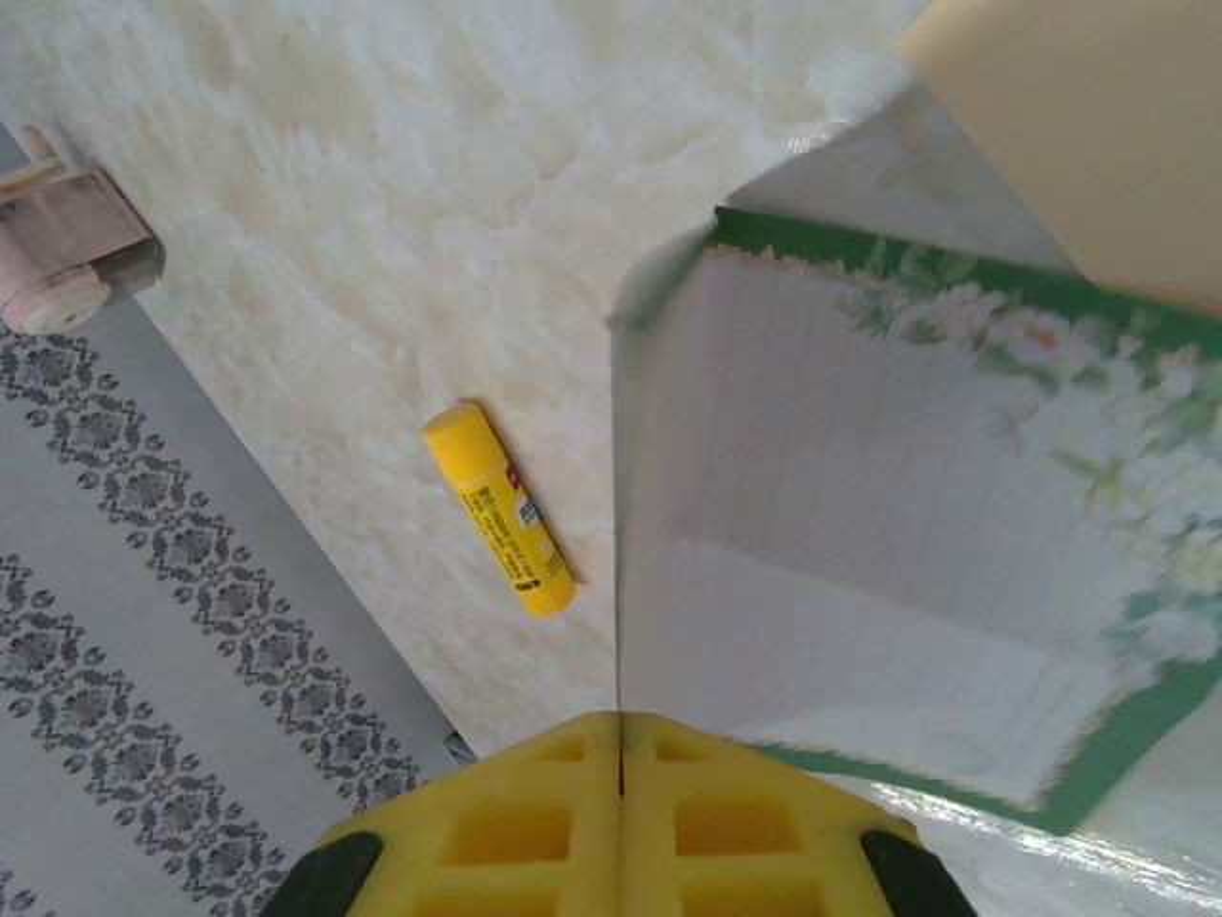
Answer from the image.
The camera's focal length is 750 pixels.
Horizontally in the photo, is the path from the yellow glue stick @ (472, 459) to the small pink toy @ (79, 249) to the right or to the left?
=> left
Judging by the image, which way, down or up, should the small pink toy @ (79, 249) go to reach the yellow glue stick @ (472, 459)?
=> down
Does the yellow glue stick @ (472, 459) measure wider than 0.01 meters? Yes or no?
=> yes
